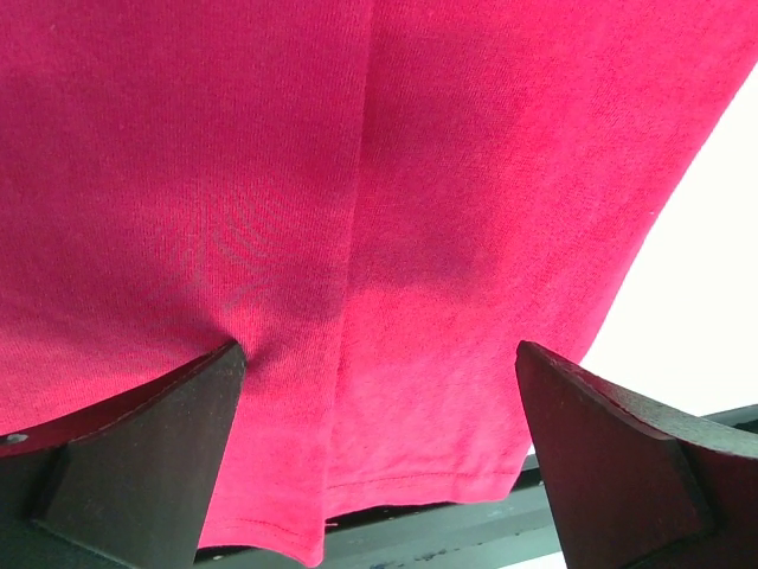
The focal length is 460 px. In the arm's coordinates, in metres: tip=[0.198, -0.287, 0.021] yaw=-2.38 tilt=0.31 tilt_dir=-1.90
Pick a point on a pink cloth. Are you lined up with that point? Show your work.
Pink cloth: at (377, 192)
Going straight down, the gripper lands at: (372, 342)
Offset right in the image ≈ 0.004 m
Offset up in the image ≈ 0.050 m
Image right, in the arm's axes = (cos(yaw), sin(yaw)) = (cos(-2.38), sin(-2.38)) = (-0.724, -0.690)
Image up, in the arm's axes = (-sin(yaw), cos(yaw)) = (0.690, -0.724)
Move = offset right × image right + offset up × image up = 0.004 × (-0.724, -0.690) + 0.050 × (0.690, -0.724) = (0.032, -0.039) m
Goal = tip + move = (0.198, -0.287) + (0.032, -0.039) = (0.230, -0.326) m
Length of the move = √(0.032² + (-0.039)²) = 0.050 m
Lined up (within 0.02 m)? 0.050 ≥ 0.02, so no
